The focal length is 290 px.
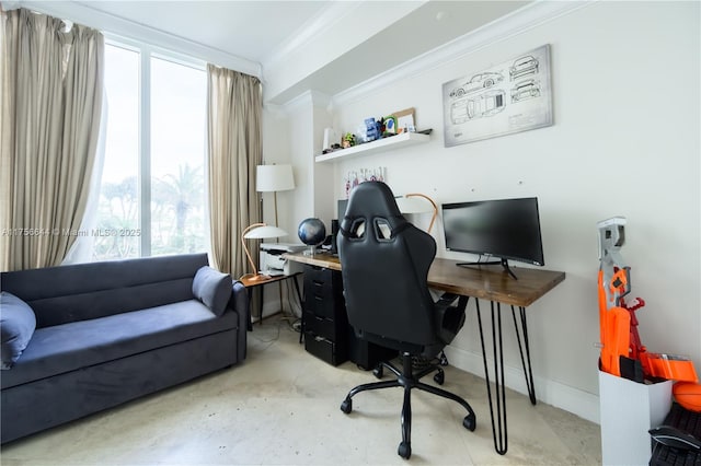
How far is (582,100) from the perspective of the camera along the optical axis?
1612 mm

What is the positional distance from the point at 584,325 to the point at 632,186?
0.78 meters

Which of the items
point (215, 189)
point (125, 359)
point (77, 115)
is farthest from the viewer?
point (215, 189)

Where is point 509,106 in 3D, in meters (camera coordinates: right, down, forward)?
(1.02, -0.81, 1.87)

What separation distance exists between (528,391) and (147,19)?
400 cm

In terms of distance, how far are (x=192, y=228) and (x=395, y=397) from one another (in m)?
2.41

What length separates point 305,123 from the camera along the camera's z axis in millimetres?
3199

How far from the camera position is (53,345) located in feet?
5.35

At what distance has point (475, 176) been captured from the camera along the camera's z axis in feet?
6.77

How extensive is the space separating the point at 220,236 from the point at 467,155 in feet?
7.83

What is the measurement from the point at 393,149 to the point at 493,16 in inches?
42.9

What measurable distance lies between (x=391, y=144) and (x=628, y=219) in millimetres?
1547

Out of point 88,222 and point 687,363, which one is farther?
point 88,222

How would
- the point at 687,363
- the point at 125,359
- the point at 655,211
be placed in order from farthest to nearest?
the point at 125,359
the point at 655,211
the point at 687,363

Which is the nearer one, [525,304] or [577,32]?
[525,304]

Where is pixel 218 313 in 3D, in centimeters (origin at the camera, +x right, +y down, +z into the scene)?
(-96, 59, 213)

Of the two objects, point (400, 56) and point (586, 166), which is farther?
point (400, 56)

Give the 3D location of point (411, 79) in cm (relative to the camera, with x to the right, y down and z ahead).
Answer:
(50, -128, 243)

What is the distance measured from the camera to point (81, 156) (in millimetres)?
2236

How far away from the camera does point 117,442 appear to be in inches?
58.8

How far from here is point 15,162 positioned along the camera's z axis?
2020 millimetres

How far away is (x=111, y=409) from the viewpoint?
5.75ft

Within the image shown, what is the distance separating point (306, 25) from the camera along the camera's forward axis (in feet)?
8.30
